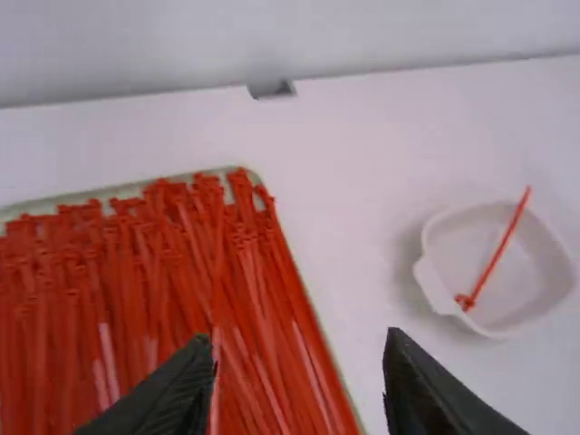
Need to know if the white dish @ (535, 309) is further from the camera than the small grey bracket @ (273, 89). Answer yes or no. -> No.
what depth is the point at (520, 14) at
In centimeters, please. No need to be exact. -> 61 cm.
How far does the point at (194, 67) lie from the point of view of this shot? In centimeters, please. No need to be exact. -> 45 cm.
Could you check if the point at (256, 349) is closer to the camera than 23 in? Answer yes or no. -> Yes.
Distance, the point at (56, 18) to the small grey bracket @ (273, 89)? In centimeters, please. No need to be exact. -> 25 cm.
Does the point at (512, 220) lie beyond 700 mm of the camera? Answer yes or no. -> No.
